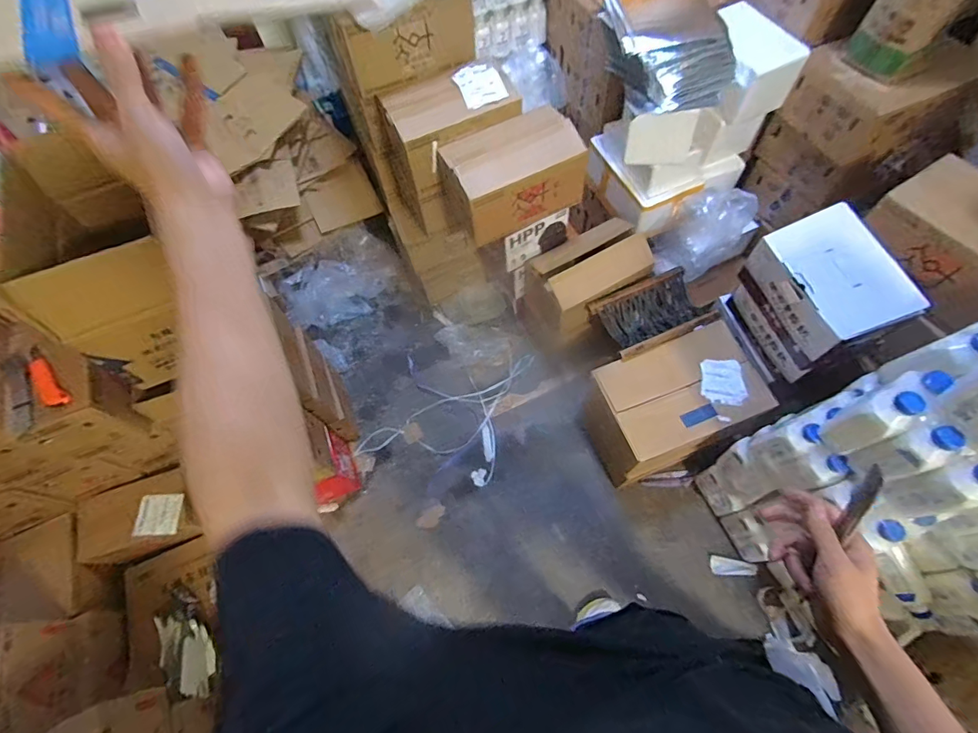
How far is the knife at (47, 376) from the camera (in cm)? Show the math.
Edge pixels: (31, 348), (68, 405)
Actual size parallel to the image plane ~ 14.1 cm
Size in pixels = sqrt((68 - 31)**2 + (405 - 348)**2) = 68 px
Focal length ~ 450 px
Distance from the camera = focal length * actual size / size in pixels = 450 * 14.1 / 68 = 93.3 cm
